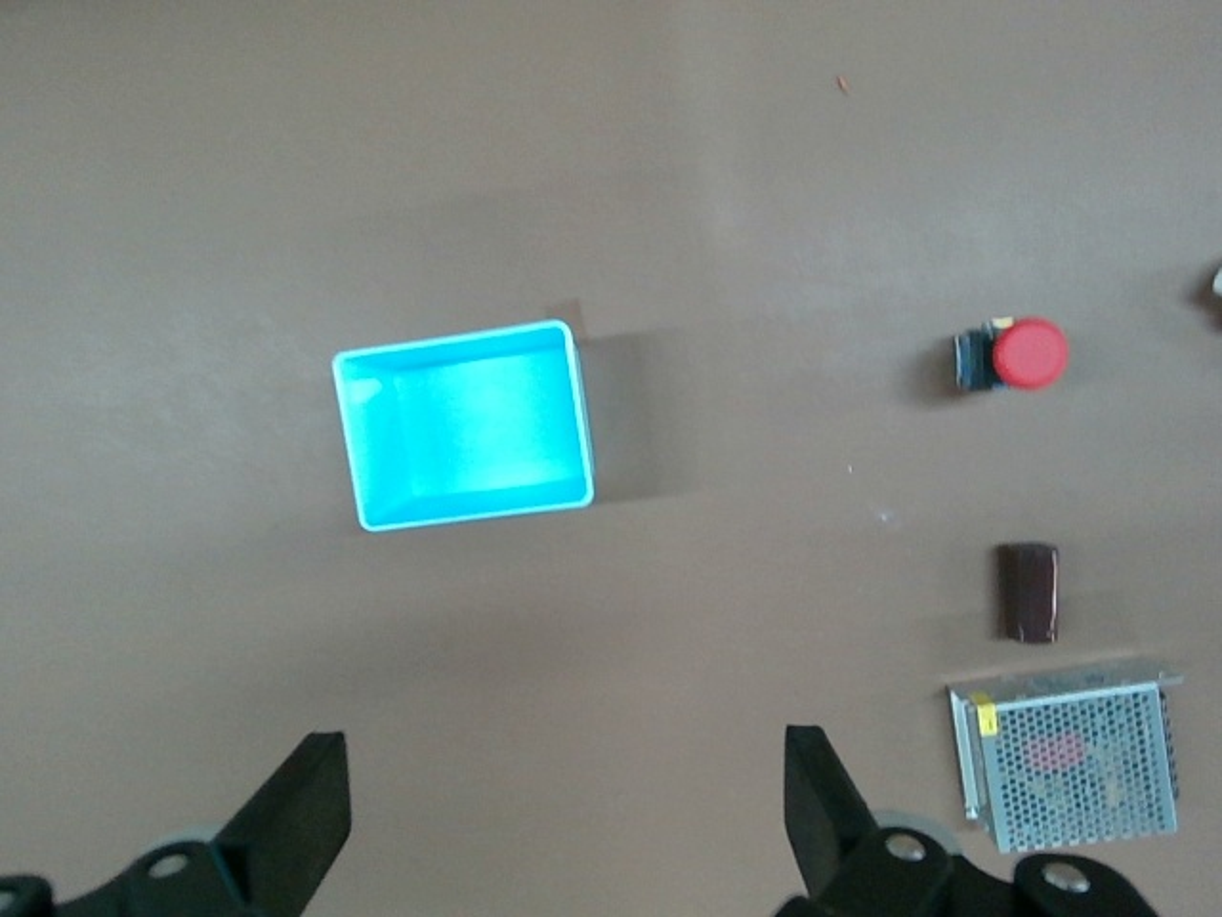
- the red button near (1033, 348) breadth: 4cm.
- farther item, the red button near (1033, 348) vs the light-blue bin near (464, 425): The light-blue bin.
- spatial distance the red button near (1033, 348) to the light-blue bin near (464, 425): 35cm.
